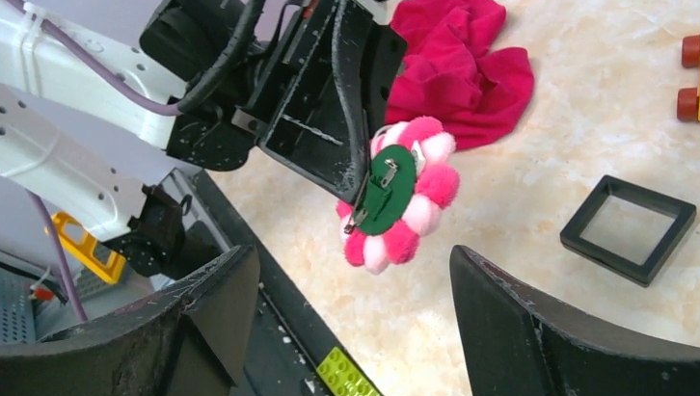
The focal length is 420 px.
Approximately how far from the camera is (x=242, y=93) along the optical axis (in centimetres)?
31.8

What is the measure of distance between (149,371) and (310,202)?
48.4 cm

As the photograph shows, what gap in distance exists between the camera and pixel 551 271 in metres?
0.347

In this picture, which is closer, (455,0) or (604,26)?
(604,26)

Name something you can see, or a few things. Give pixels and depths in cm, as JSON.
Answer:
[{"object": "stiff green backing", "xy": [392, 192], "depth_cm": 17.5}]

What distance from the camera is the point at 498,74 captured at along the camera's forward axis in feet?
1.537

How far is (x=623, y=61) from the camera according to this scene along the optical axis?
41.9 centimetres

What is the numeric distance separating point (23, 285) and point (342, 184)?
81.6 cm

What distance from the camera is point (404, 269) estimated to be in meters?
0.426

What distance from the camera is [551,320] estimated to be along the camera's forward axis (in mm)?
79

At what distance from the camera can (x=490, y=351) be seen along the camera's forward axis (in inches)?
4.01

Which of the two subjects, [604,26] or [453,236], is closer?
[453,236]

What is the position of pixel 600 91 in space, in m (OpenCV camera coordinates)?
(0.255, -0.109, 0.414)

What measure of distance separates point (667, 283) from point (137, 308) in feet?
1.150

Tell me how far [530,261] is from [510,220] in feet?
0.154

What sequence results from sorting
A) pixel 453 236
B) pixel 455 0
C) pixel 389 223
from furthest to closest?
pixel 455 0 → pixel 453 236 → pixel 389 223

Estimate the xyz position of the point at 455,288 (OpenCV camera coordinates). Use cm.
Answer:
(3.5, 3.0, 13.8)

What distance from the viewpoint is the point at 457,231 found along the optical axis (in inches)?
16.37
